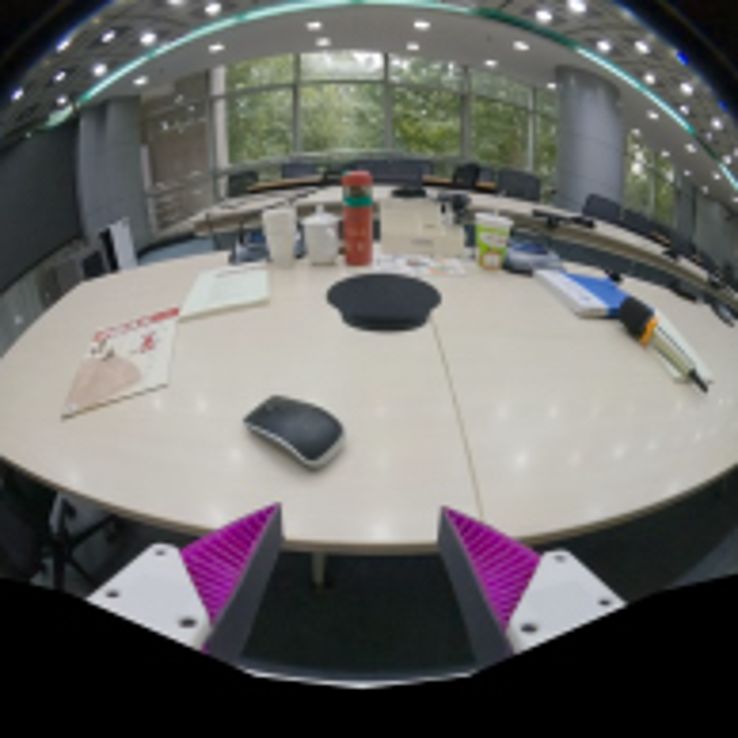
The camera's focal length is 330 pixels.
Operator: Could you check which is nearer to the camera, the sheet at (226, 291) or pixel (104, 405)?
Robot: pixel (104, 405)
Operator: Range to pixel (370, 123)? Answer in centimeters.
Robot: 413.4
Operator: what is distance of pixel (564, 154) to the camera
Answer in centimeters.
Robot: 303.6
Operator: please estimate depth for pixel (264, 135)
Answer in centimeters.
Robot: 406.7
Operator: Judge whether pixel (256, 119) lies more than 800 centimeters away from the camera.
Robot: Nope
